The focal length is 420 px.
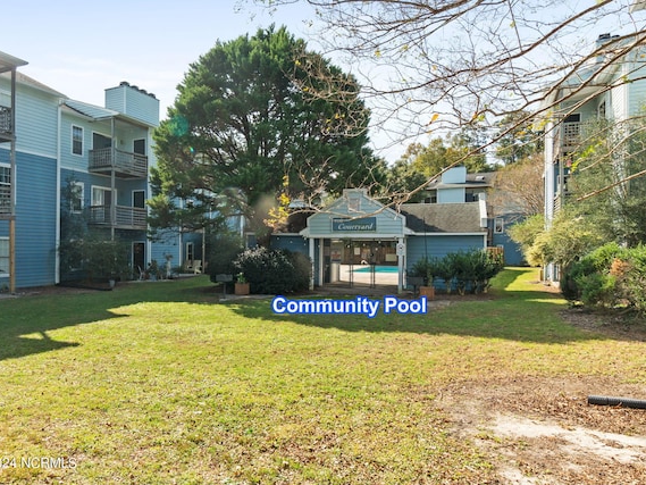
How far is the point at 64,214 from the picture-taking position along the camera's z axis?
20.0 meters

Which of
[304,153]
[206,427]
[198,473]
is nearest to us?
[198,473]

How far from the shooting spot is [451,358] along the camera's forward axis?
7070 millimetres

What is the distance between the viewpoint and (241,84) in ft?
54.8

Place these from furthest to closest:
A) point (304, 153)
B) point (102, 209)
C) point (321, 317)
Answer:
point (102, 209)
point (304, 153)
point (321, 317)

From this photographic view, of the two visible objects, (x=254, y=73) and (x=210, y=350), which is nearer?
(x=210, y=350)

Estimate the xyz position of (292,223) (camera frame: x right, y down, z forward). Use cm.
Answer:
(-137, -88, 1931)

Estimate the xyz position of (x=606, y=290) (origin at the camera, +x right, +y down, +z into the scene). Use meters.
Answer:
(7.09, 1.19, 10.36)

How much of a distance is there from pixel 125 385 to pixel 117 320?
18.3ft

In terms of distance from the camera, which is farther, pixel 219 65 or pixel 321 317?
pixel 219 65

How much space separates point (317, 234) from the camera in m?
18.1

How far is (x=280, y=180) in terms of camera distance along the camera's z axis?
16.1 metres

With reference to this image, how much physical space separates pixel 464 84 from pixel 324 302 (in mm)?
10383

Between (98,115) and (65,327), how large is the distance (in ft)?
48.4

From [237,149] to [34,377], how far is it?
12904mm

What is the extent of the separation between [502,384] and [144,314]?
31.0ft

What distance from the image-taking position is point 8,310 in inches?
481

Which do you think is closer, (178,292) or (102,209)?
(178,292)

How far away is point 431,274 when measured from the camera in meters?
15.9

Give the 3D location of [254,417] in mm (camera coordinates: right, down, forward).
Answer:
(-721, 1861, 4553)

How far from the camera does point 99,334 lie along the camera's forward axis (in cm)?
889

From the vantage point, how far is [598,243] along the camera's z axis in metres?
14.8

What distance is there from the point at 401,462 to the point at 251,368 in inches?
131
